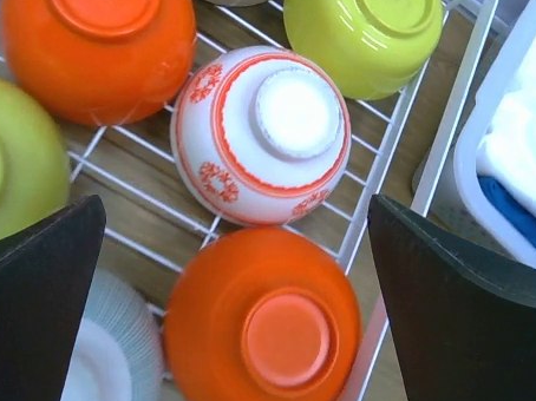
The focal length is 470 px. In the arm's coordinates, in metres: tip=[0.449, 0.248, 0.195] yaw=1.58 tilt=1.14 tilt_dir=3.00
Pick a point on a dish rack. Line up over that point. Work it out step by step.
Dish rack: at (124, 163)
Going straight down, the gripper lands at: (158, 235)
Offset right in the picture ≈ -0.025 m
Offset up in the picture ≈ 0.048 m
Picture right, in the arm's axes = (cos(yaw), sin(yaw)) = (cos(1.58), sin(1.58)) = (-0.009, 1.000)
Picture up, in the arm's axes = (-sin(yaw), cos(yaw)) = (-1.000, -0.009)
Move = offset right × picture right + offset up × picture up = -0.025 × (-0.009, 1.000) + 0.048 × (-1.000, -0.009) = (-0.048, -0.025) m
Goal = tip + move = (0.449, 0.248) + (-0.048, -0.025) = (0.401, 0.223) m
Distance to move = √((-0.048)² + (-0.025)²) = 0.054 m
Lined up already (within 0.02 m)? 0.054 ≥ 0.02, so no
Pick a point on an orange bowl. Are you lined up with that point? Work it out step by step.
Orange bowl: at (98, 21)
Going straight down, the gripper lands at: (158, 235)
Offset right in the picture ≈ -0.046 m
Offset up in the picture ≈ 0.094 m
Picture right, in the arm's axes = (cos(yaw), sin(yaw)) = (cos(1.58), sin(1.58)) = (-0.009, 1.000)
Picture up, in the arm's axes = (-sin(yaw), cos(yaw)) = (-1.000, -0.009)
Move = offset right × picture right + offset up × picture up = -0.046 × (-0.009, 1.000) + 0.094 × (-1.000, -0.009) = (-0.094, -0.047) m
Goal = tip + move = (0.449, 0.248) + (-0.094, -0.047) = (0.355, 0.201) m
Distance to move = √((-0.094)² + (-0.047)²) = 0.105 m
Lined up (within 0.02 m)? 0.105 ≥ 0.02, so no
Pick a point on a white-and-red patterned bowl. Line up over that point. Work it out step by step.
White-and-red patterned bowl: at (261, 127)
Going straight down, the gripper lands at: (158, 235)
Offset right in the picture ≈ 0.035 m
Offset up in the picture ≈ 0.049 m
Picture right, in the arm's axes = (cos(yaw), sin(yaw)) = (cos(1.58), sin(1.58)) = (-0.009, 1.000)
Picture up, in the arm's axes = (-sin(yaw), cos(yaw)) = (-1.000, -0.009)
Move = offset right × picture right + offset up × picture up = 0.035 × (-0.009, 1.000) + 0.049 × (-1.000, -0.009) = (-0.049, 0.035) m
Goal = tip + move = (0.449, 0.248) + (-0.049, 0.035) = (0.400, 0.283) m
Distance to move = √((-0.049)² + 0.035²) = 0.060 m
Lined up already (within 0.02 m)? 0.060 ≥ 0.02, so no
